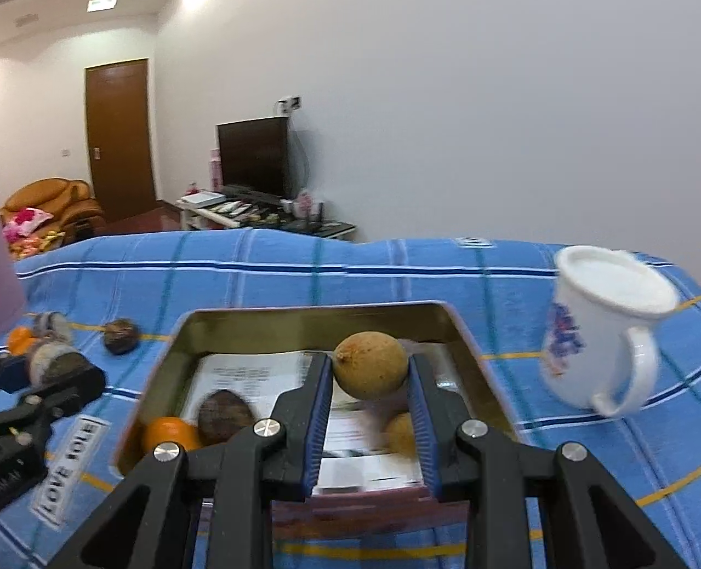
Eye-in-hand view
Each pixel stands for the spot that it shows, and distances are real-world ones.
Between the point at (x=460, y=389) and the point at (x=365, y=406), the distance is 68 mm.
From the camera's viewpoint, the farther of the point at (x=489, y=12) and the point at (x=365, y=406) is the point at (x=489, y=12).
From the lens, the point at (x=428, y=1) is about 943 mm away.
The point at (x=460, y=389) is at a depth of 220 mm.
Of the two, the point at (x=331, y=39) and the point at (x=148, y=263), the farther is the point at (x=331, y=39).
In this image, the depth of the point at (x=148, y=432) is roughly 150 mm.
